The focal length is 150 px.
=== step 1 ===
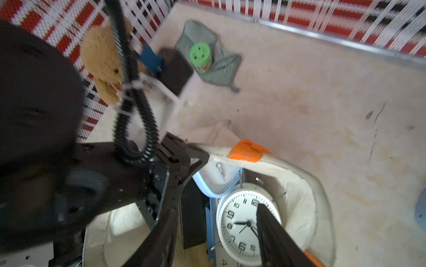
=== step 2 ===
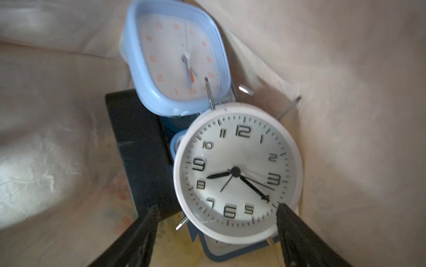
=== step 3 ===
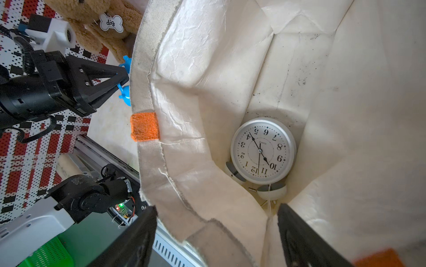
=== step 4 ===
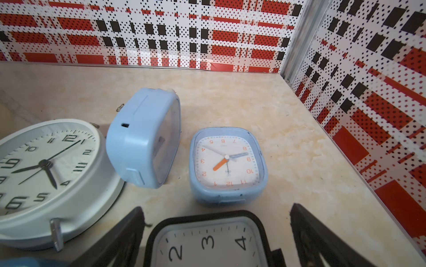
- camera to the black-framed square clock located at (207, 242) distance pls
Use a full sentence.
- Relative to the camera, the black-framed square clock located at (207, 242) sits at a depth of 12.4 centimeters.
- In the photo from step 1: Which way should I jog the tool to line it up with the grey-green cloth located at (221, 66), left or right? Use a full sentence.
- With respect to the fingers, the grey-green cloth located at (221, 66) is located on the right.
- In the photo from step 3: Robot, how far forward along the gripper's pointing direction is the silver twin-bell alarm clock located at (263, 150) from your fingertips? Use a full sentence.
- The silver twin-bell alarm clock located at (263, 150) lies ahead of the gripper tips, along the gripper axis, by 15.2 centimeters.
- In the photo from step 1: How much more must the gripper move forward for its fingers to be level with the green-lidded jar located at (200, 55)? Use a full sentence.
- Ignoring sideways offset, the green-lidded jar located at (200, 55) is ahead of the fingertips along the approach axis by 43.6 centimeters.
